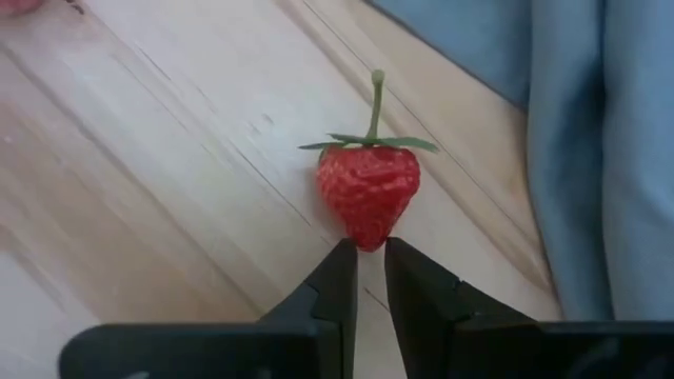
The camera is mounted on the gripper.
required lateral move for the grey-blue cloth @ (600, 147): right
TCP line-up move for the red strawberry @ (368, 190): left by 0.002 m, then up by 0.022 m
